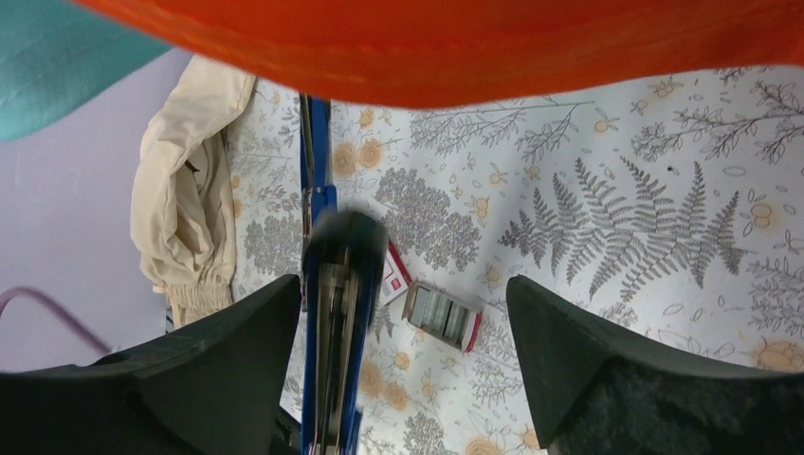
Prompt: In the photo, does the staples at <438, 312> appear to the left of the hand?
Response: no

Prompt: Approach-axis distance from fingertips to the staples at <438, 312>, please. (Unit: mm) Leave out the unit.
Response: 102

